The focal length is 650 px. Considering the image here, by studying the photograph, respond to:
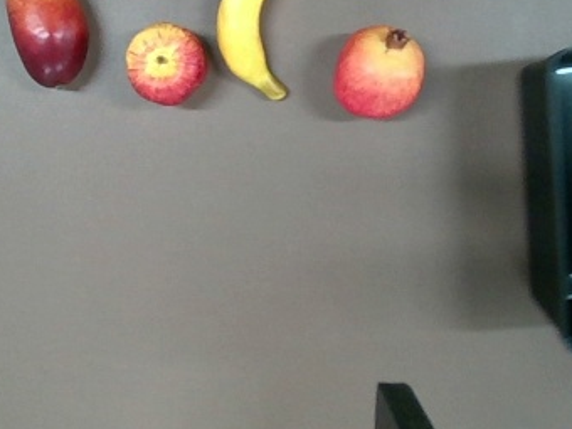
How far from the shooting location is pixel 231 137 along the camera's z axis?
2.015 feet

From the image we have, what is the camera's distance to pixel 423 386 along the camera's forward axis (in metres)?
0.666

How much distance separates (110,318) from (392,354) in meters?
0.281

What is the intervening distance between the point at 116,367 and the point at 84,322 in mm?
56

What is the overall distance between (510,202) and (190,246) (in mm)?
305

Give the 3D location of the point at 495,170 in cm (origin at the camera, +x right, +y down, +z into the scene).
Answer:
(19.4, -4.2, 62.7)

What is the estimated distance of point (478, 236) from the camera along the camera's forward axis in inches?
25.13

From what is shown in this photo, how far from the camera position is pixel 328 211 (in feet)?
2.067

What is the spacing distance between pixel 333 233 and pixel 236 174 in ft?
0.357

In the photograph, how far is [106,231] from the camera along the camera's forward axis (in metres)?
0.628

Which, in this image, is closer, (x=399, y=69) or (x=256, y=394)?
(x=399, y=69)

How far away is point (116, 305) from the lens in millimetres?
643

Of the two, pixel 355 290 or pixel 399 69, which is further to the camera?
pixel 355 290

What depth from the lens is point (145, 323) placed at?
647 millimetres

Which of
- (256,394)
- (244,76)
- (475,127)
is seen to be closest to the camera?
(244,76)

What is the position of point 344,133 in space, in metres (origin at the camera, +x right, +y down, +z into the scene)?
(0.053, -0.076, 0.616)

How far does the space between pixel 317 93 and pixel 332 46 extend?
45 millimetres

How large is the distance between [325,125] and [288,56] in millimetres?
73

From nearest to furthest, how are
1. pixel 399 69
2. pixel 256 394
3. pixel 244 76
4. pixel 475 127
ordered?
pixel 399 69, pixel 244 76, pixel 475 127, pixel 256 394

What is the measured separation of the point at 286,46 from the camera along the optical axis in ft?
1.966

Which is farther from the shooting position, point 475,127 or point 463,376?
point 463,376

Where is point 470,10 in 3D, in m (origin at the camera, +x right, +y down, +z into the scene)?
(0.167, -0.186, 0.598)

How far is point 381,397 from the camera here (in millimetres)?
152
